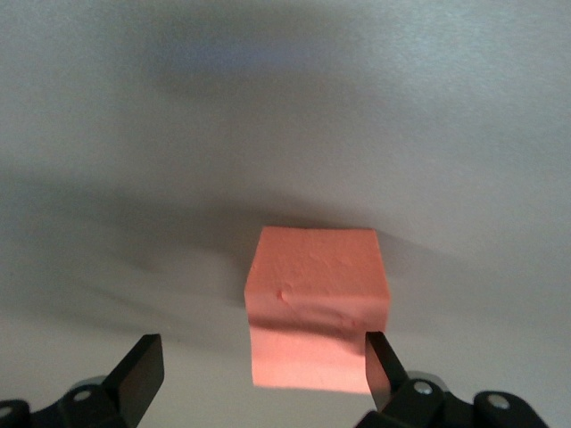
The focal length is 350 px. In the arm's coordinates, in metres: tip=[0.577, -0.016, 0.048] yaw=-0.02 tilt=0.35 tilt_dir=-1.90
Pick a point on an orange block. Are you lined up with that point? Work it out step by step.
Orange block: pixel (316, 292)
Where the gripper would land: (265, 340)
Offset right in the image ≈ 0.023 m
Offset up in the image ≈ 0.029 m
Image right, in the arm's axes = (cos(yaw), sin(yaw)) = (cos(-0.02), sin(-0.02)) = (1.000, -0.020)
Image up, in the arm's axes = (-sin(yaw), cos(yaw)) = (0.020, 1.000)
Move = offset right × image right + offset up × image up = 0.023 × (1.000, -0.020) + 0.029 × (0.020, 1.000) = (0.024, 0.029) m
Goal = tip + move = (0.577, -0.016) + (0.024, 0.029) = (0.601, 0.013) m
Length of the move = √(0.024² + 0.029²) = 0.038 m
Lined up (within 0.02 m)? 0.038 ≥ 0.02, so no
